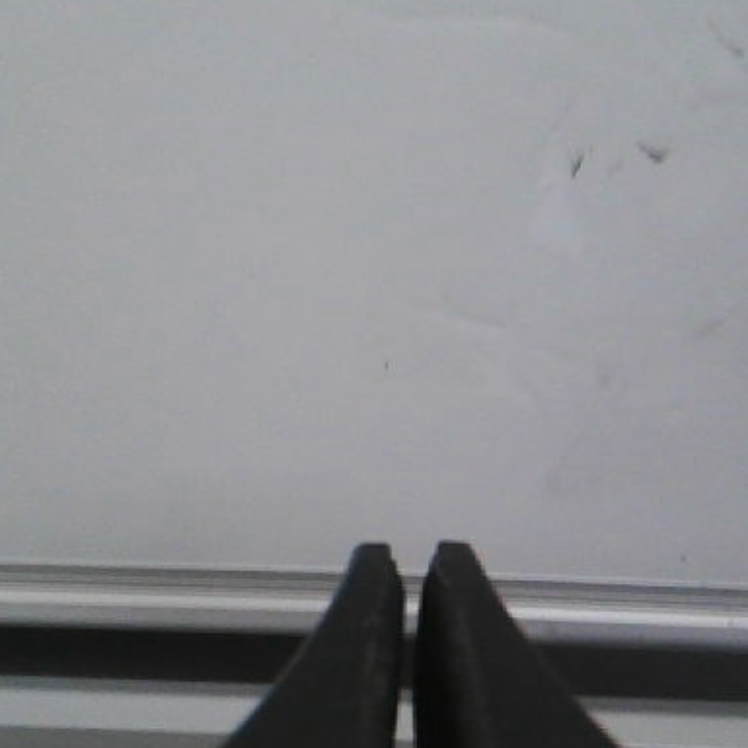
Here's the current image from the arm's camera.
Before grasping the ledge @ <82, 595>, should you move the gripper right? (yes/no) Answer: no
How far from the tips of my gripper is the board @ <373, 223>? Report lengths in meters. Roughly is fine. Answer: around 0.13 meters
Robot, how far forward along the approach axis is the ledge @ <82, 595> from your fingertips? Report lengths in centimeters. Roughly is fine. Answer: around 13 centimeters
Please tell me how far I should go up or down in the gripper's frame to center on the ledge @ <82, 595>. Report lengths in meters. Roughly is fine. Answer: down: 0.09 meters
